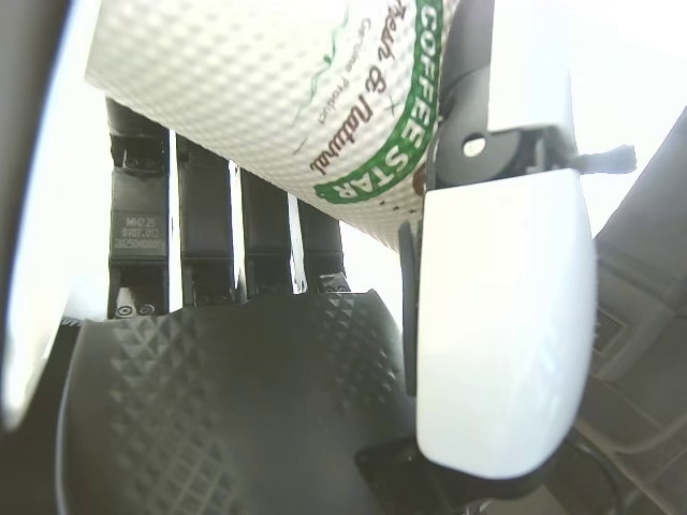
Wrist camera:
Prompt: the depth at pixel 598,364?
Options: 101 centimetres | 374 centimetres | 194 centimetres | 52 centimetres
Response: 194 centimetres

